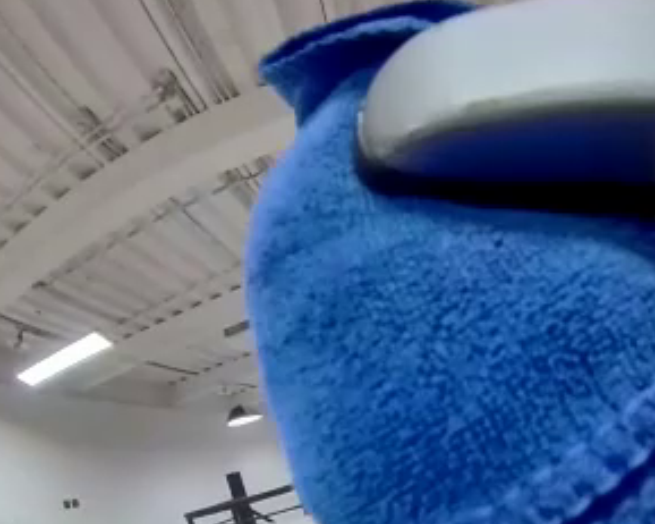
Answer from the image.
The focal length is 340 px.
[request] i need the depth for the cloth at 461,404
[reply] Seen from the camera, the cloth at 461,404 lies at a depth of 0.05 m.
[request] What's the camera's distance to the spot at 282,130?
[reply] Relative to the camera, the spot at 282,130 sits at a depth of 1.83 m.
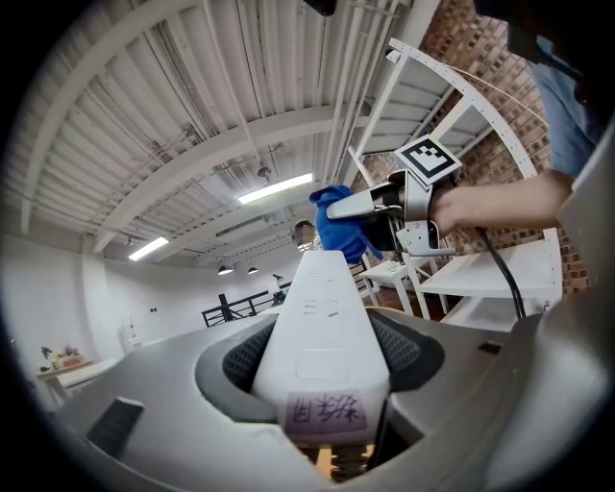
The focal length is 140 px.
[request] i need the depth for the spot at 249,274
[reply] Seen from the camera, the spot at 249,274 lies at a depth of 4.47 m.
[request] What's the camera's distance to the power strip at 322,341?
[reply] Relative to the camera, the power strip at 322,341 sits at a depth of 0.07 m.
